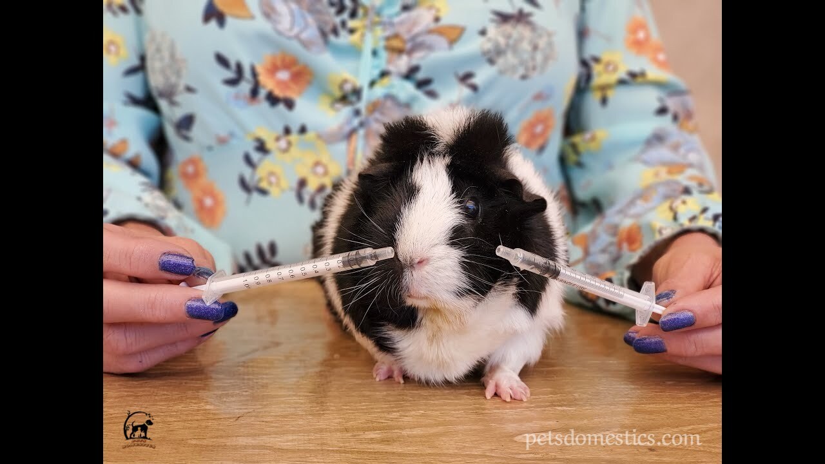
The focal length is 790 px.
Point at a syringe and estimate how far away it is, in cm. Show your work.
Pixel: (292, 272)
Opposite edges: (196, 288), (394, 252)
Apparent size = sqrt((394 - 196)^2 + (288 - 252)^2) = 201 px
Actual size: about 8.6 cm
Distance = focal length * actual size / apparent size = 790 * 8.6 / 201 = 33.8 cm
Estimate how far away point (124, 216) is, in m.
0.427
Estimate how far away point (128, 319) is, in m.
0.351
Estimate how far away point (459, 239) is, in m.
0.309
